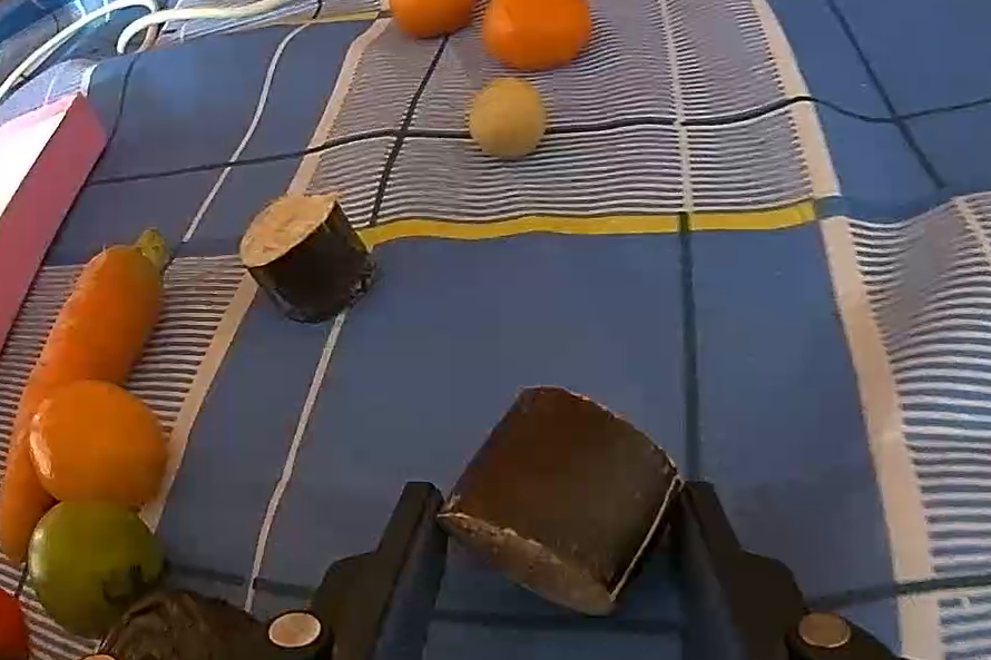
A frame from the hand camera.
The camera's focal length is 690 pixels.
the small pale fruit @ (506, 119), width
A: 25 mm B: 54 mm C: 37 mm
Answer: A
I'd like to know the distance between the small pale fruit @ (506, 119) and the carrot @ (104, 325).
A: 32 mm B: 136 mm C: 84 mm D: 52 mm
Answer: B
